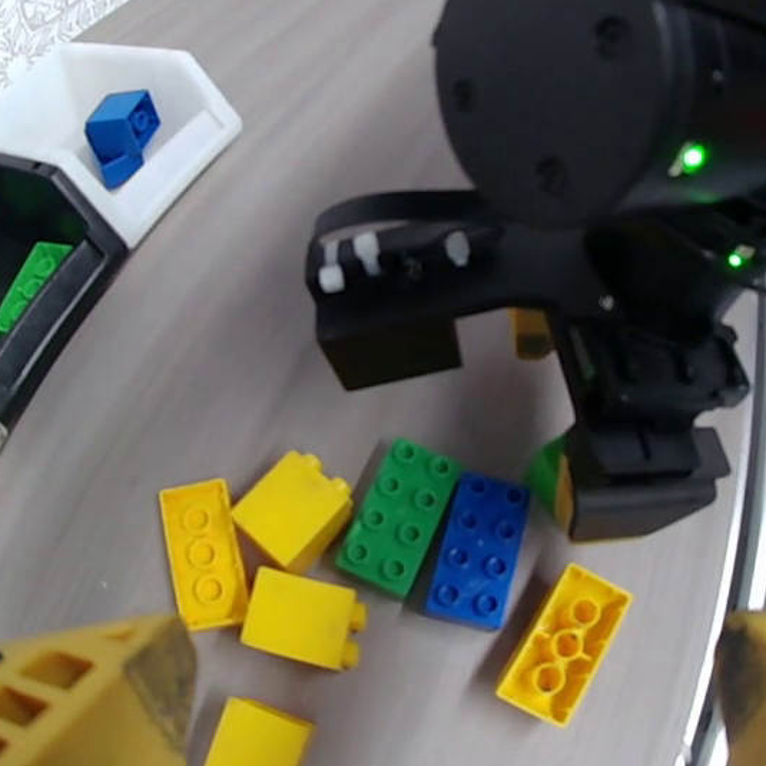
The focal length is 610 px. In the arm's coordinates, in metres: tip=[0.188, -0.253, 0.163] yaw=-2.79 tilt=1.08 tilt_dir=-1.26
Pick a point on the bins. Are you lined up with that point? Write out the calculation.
Bins: at (57, 330)
Where the gripper would land if lowered straight down: (412, 698)
Gap right in the picture ≈ -0.187 m
Gap up in the picture ≈ 0.150 m
Picture right, in the arm's axes = (cos(yaw), sin(yaw)) = (cos(-2.79), sin(-2.79)) = (-0.939, -0.344)
Picture up, in the arm's axes = (-sin(yaw), cos(yaw)) = (0.344, -0.939)
Move = gap right × picture right + gap up × picture up = -0.187 × (-0.939, -0.344) + 0.150 × (0.344, -0.939) = (0.227, -0.077) m
New position = tip + move = (0.188, -0.253) + (0.227, -0.077) = (0.415, -0.330) m
Distance to move = √(0.227² + (-0.077)²) = 0.240 m
Lined up (within 0.02 m)? 0.240 ≥ 0.02, so no
